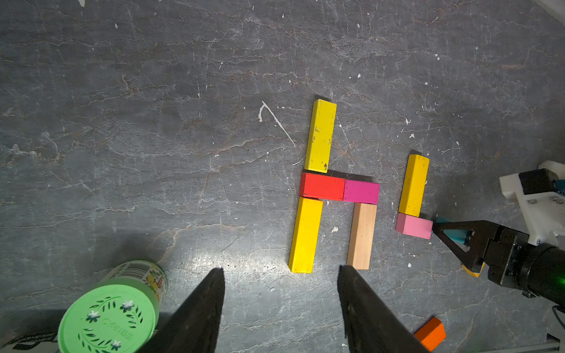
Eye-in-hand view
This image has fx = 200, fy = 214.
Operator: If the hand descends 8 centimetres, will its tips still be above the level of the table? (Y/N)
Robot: Y
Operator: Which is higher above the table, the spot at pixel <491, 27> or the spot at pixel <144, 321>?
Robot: the spot at pixel <144, 321>
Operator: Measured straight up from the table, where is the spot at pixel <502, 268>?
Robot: 10.2 centimetres
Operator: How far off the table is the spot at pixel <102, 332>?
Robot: 4.9 centimetres
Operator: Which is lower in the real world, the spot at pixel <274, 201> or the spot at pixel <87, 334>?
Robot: the spot at pixel <274, 201>
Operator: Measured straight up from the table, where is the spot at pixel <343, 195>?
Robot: 1.5 centimetres
